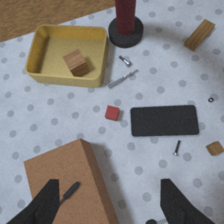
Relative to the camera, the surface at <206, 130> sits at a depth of 374 mm.
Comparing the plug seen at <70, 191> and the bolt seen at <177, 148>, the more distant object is the bolt.
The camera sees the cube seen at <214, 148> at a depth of 344 mm.
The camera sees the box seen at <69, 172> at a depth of 288 mm.
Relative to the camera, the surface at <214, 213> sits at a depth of 334 mm.
